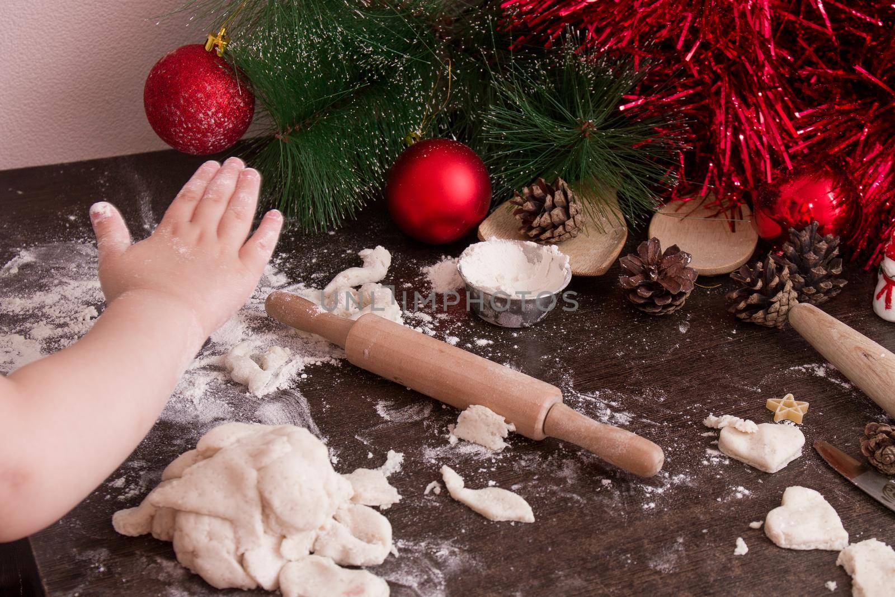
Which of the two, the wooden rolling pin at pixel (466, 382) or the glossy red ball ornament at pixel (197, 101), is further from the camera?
That's the glossy red ball ornament.
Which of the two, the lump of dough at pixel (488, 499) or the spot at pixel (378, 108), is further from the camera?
That's the spot at pixel (378, 108).
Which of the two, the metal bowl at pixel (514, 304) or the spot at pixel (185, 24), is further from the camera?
That's the spot at pixel (185, 24).
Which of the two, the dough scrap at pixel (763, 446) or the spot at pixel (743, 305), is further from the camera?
That's the spot at pixel (743, 305).
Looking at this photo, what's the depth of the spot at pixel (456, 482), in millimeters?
Depth: 599 millimeters.
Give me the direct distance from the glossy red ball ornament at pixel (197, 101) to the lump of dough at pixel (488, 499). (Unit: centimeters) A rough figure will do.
I'd say 36 centimeters.
